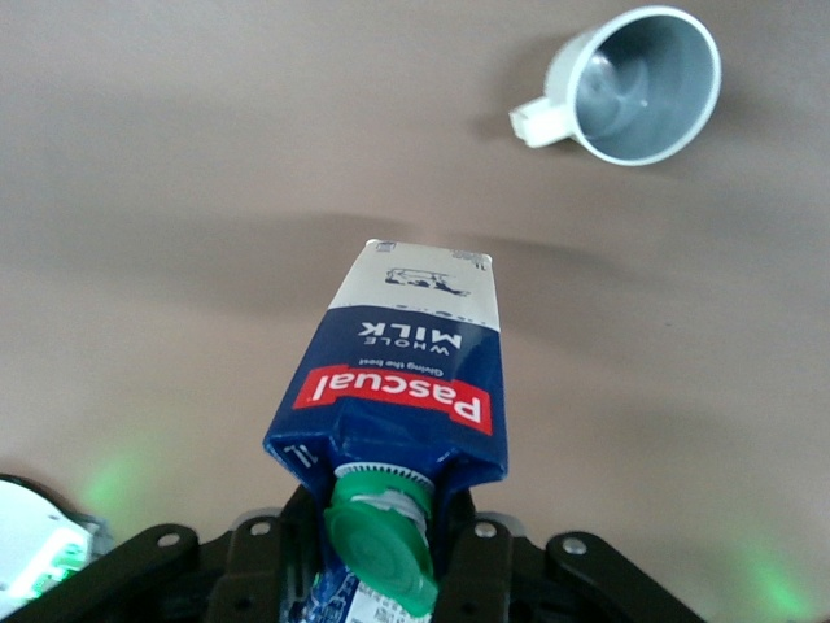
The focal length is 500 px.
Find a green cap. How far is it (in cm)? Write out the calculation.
Location: (380, 547)
Edge pixels: (368, 471), (387, 595)
Span in the image = sqrt((387 - 368)^2 + (595 - 471)^2) = 125 px
Physical span ≈ 3.2 cm
Distance from the camera = focal length * physical span / span in the image = 500 * 3.2 / 125 = 12.8 cm
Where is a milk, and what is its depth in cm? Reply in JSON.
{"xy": [397, 378], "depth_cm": 14.8}
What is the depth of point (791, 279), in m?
0.425
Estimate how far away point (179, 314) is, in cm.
46.6
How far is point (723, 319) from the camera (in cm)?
44.4
